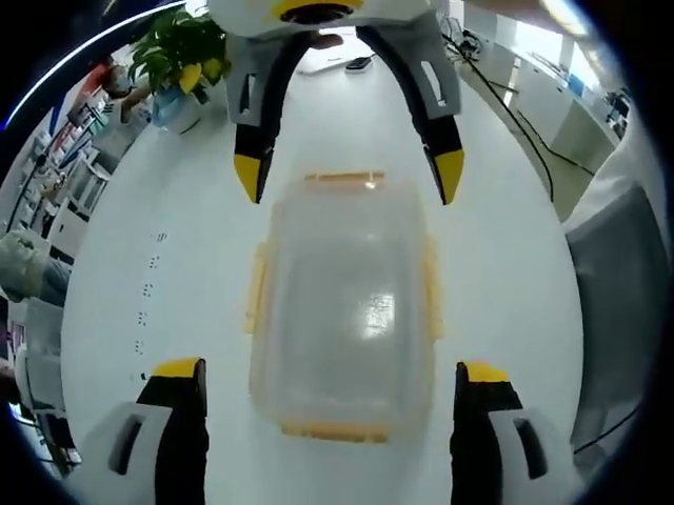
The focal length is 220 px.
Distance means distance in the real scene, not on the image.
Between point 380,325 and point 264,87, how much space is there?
0.645 feet

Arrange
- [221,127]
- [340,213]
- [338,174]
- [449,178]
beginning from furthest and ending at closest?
[221,127]
[338,174]
[340,213]
[449,178]

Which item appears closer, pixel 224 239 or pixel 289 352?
pixel 289 352

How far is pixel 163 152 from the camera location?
400 millimetres

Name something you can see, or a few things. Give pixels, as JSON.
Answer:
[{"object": "potted plant", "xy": [179, 57]}, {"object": "black cable", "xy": [504, 105]}, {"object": "white table", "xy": [137, 242]}, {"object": "grey chair", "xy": [621, 284]}, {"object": "clear plastic container", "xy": [341, 305]}]

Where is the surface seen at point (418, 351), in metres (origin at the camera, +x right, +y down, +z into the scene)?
(0.074, 0.081, 0.175)

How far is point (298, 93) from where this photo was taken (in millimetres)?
382

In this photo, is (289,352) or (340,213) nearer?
(289,352)

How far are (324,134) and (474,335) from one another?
0.328 metres

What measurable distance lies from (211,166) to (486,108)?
560mm

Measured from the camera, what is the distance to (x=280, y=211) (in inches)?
9.93

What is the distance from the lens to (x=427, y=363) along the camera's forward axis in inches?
6.68

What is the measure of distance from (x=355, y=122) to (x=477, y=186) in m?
0.209

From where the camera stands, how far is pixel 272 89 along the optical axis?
0.298ft

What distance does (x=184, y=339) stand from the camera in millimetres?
206

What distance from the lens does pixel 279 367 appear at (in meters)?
0.185

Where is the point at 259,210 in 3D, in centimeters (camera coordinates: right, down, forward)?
(-9.1, -6.0, 25.8)

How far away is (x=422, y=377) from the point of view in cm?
16.5
